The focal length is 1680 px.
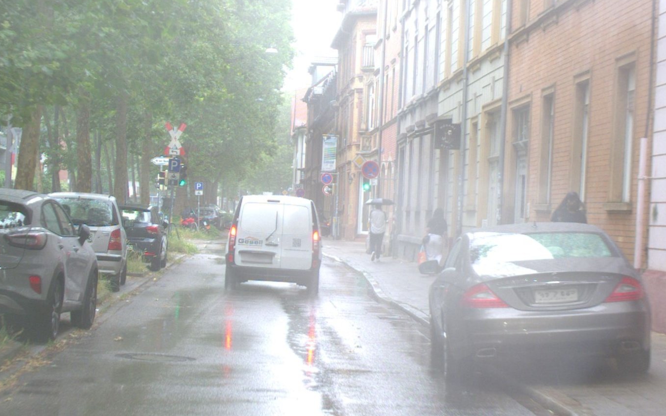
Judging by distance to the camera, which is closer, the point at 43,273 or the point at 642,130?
the point at 43,273

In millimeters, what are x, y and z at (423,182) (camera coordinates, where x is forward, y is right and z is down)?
(52660, 2833, -789)

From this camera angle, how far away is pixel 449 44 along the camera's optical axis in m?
46.9

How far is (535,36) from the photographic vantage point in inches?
1217

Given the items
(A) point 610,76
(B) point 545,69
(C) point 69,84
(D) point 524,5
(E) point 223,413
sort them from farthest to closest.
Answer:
(D) point 524,5 > (B) point 545,69 > (A) point 610,76 > (C) point 69,84 > (E) point 223,413

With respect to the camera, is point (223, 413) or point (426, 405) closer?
point (223, 413)

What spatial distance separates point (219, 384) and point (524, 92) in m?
18.9

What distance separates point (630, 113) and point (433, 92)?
2770cm

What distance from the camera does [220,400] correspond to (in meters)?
13.0

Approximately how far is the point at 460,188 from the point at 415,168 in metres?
12.5

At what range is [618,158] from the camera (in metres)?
23.5

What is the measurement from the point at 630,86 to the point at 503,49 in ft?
38.5

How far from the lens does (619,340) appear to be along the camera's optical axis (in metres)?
14.2

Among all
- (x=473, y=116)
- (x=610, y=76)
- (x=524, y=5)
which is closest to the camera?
(x=610, y=76)

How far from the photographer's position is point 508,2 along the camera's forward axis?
35.1 meters

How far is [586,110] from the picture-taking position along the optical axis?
25804 mm

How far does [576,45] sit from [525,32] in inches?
209

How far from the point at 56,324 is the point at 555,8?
49.6 feet

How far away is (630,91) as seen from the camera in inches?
901

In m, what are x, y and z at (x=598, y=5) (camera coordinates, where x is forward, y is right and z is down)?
(25.27, 3.97, -3.02)

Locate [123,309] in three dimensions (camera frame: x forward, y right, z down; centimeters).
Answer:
(2283, -286, 137)

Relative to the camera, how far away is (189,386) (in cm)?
1371
